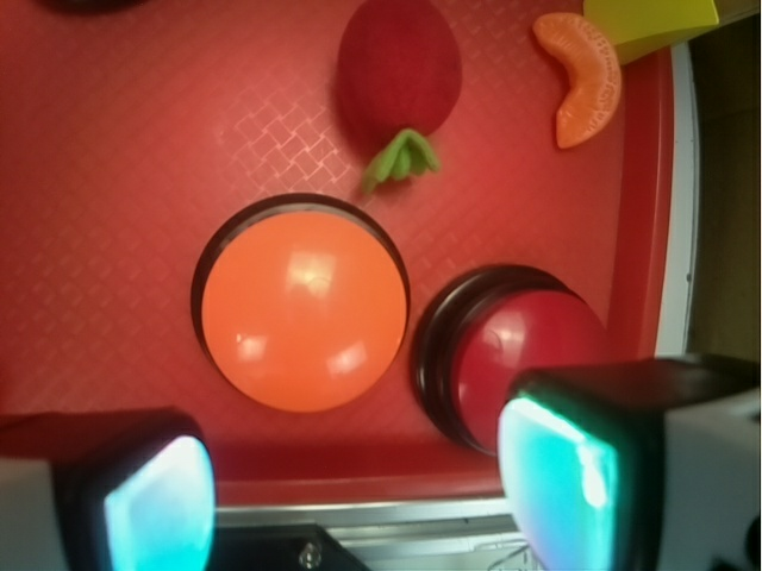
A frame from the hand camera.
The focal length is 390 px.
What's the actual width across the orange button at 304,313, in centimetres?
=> I'd put it at 7.1 cm.
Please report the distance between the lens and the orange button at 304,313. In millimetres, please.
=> The camera is 134 mm from the orange button at 304,313.
